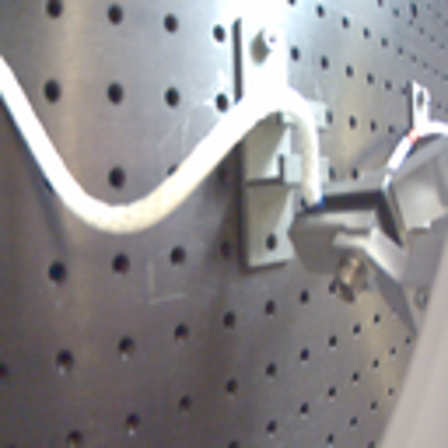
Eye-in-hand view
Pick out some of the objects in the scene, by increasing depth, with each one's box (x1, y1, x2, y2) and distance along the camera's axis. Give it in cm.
metal pegboard: [0, 0, 448, 448]; 14.0 cm
grey metal bracket: [234, 21, 326, 270]; 16.6 cm

